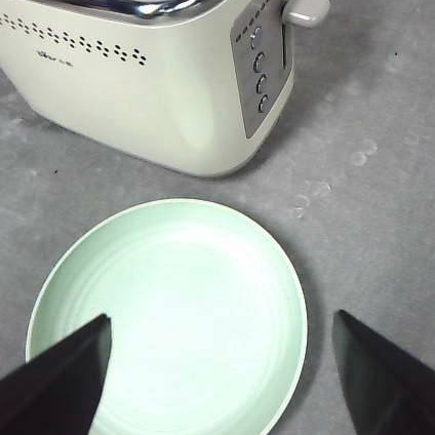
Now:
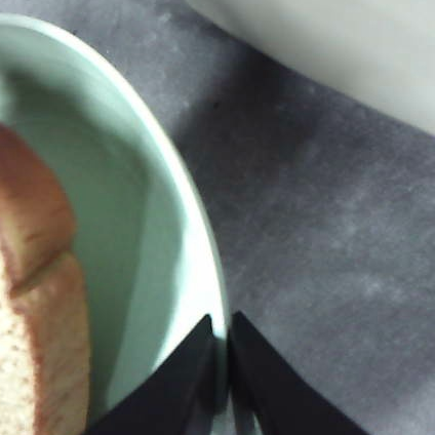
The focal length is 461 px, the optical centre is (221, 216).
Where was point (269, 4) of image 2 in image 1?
[83, 102]
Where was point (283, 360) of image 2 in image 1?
on the gripper
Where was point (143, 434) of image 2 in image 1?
on the gripper
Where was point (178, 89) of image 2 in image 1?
[27, 164]
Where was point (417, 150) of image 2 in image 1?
[179, 185]
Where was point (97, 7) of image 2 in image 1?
out of view
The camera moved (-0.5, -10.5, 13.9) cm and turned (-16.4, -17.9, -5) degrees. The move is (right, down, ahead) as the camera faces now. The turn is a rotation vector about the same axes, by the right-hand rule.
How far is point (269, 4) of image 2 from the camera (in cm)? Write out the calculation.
Same point in image 1: (83, 102)
Lens distortion: small
Corrected for the turn = (83, 102) rotated by (16.4, 17.9, 5) degrees = (242, -52)
Shift in y = -52 - 4 = -56 px
Pixels from centre = -52 - 216 = -268 px
Depth = (focal length * move down - pixels from centre * move ahead) / shift = (461 * (-10.5) - (-268) * 13.9) / (-56) = (-4840.5 - (-3725.2)) / (-56) = -1115.3 / (-56) = 19.9 cm
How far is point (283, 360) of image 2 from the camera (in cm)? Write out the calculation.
Same point in image 1: it moves with the camera, so can't triangulate
Depth by eye ≈ 9.3 cm
